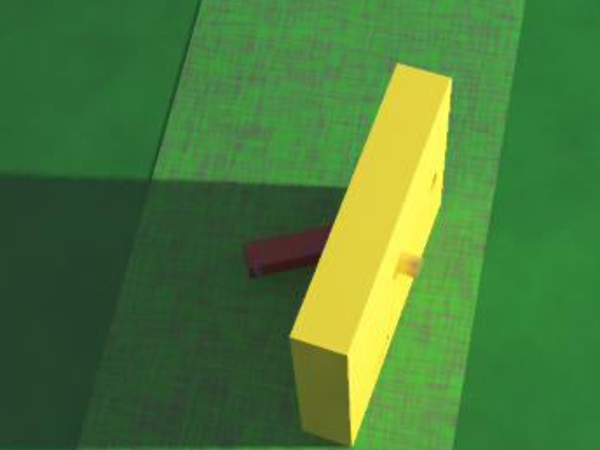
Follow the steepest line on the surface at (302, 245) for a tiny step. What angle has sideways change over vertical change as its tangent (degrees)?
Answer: 89°
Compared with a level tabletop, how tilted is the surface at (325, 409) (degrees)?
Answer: 90°
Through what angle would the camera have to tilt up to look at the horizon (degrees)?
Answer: 63°
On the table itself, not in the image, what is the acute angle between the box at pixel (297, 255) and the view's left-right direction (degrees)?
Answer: 12°
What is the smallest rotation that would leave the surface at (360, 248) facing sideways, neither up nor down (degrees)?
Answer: 90°
